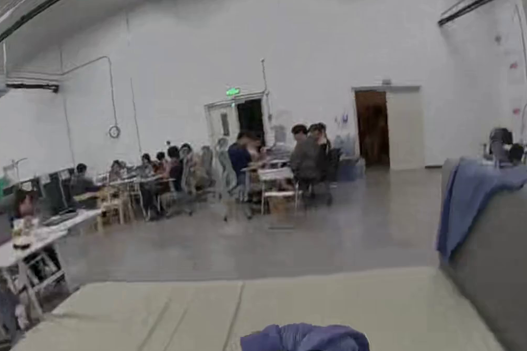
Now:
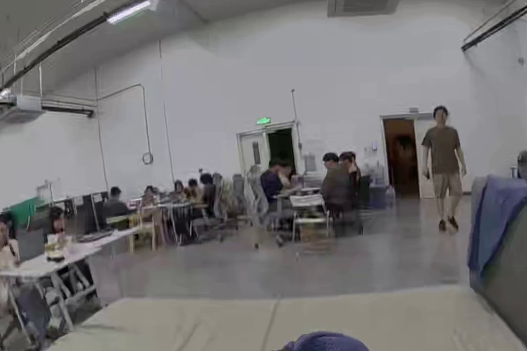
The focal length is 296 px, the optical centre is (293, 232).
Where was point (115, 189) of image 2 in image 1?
[81, 166]
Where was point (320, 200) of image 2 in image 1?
[289, 173]
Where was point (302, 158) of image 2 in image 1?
[272, 129]
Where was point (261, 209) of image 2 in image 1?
[229, 182]
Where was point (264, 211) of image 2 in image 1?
[232, 184]
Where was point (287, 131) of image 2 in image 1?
[257, 102]
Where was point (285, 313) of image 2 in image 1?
[253, 295]
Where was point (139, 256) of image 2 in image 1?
[106, 234]
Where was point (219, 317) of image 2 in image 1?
[187, 301]
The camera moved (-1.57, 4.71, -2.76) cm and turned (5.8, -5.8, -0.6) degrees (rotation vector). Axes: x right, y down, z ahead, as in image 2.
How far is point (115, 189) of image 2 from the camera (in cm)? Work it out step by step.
In image 1: (81, 166)
Lens distortion: too large to triangulate
Depth: about 517.9 cm
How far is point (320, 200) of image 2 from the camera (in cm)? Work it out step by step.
In image 1: (289, 173)
Lens distortion: small
Corrected for the turn = (289, 173) rotated by (-5.8, 5.8, 0.6) degrees = (319, 204)
Shift in y = 204 - 200 = 4 px, too small to triangulate
Depth: about 354.0 cm
